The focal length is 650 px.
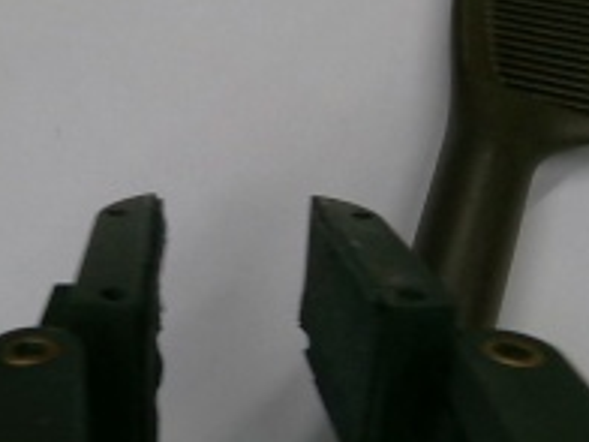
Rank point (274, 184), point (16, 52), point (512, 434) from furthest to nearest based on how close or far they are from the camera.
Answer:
1. point (16, 52)
2. point (274, 184)
3. point (512, 434)

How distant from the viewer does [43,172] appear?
166 mm

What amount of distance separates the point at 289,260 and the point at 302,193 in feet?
0.055

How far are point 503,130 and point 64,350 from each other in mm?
106

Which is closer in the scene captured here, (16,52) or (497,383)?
(497,383)

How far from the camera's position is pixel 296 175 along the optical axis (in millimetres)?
158

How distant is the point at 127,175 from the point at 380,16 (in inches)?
3.03

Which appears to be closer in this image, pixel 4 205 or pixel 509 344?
pixel 509 344

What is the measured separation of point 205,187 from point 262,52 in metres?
0.042

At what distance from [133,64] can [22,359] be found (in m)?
0.125

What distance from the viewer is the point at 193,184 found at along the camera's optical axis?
0.159 metres

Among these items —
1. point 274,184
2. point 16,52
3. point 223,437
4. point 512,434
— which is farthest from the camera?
point 16,52

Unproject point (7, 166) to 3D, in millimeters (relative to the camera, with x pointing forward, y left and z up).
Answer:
(168, 78, 15)

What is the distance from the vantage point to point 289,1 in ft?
0.598

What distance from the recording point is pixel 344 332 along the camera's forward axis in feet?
0.299

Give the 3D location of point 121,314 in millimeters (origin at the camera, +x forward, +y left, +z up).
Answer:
(76, 21, -11)

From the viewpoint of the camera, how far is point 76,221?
0.158m

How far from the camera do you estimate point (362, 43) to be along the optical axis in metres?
0.173

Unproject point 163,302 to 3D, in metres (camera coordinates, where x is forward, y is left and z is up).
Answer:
(0.146, 0.030, -0.019)

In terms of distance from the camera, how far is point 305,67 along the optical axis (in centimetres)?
17.2

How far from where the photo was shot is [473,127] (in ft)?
0.478

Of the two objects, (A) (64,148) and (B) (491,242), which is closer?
(B) (491,242)

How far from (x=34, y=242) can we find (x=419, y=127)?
97 mm
